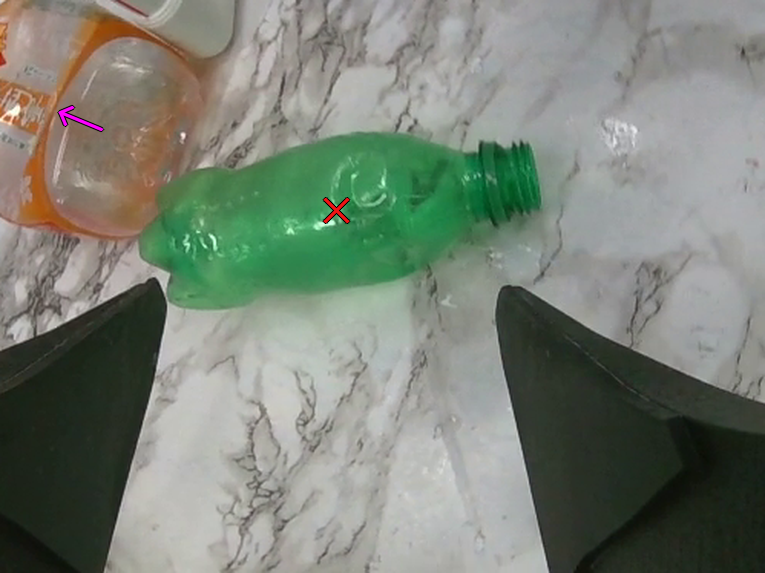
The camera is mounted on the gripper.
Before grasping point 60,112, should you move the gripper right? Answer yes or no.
No.
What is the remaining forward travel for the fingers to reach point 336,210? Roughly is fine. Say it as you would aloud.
Sixty-one millimetres.
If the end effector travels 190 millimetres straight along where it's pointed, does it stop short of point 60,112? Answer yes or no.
No.
